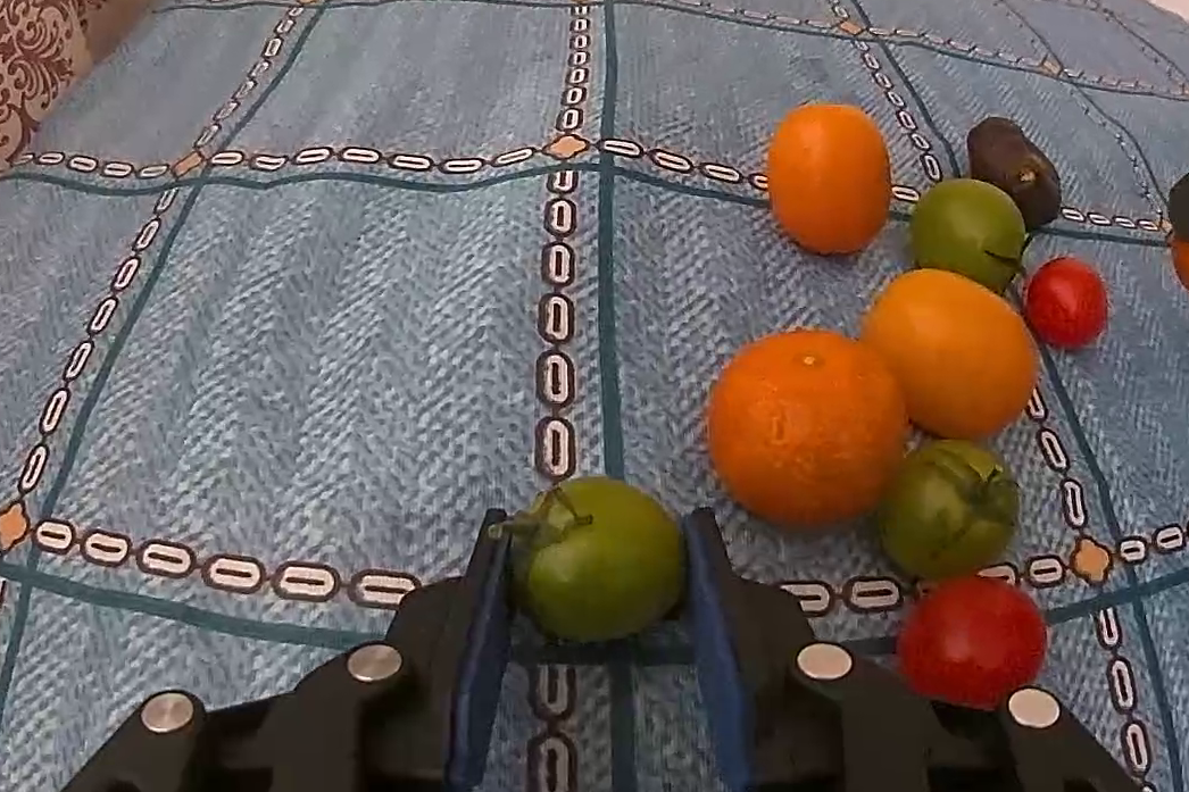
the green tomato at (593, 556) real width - 1.1 in
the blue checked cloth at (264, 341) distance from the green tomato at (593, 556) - 3.9 in
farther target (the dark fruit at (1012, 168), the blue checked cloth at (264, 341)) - The dark fruit
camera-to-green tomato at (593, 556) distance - 4.1 in
